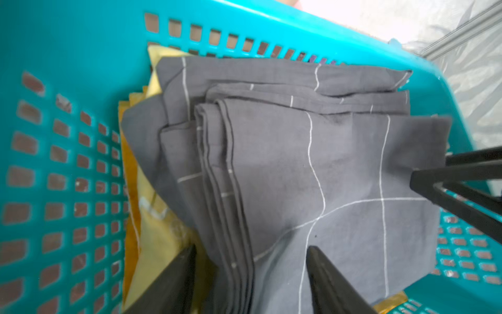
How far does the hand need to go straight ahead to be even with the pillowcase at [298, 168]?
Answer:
2.9 centimetres
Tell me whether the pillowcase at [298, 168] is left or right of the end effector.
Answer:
right
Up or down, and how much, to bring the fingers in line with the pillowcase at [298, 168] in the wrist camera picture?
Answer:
3.4 centimetres up
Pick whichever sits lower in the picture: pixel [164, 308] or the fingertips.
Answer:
pixel [164, 308]
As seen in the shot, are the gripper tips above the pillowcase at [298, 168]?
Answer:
no
